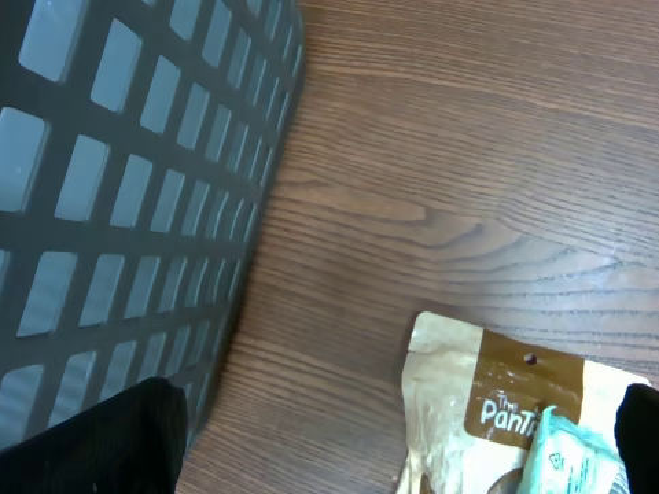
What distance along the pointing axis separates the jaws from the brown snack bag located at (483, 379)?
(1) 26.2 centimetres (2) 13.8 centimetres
(2)
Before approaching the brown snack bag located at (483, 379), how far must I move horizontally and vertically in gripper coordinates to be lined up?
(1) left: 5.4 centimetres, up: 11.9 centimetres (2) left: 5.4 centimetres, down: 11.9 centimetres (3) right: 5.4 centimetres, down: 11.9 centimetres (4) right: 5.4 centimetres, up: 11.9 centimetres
(3)
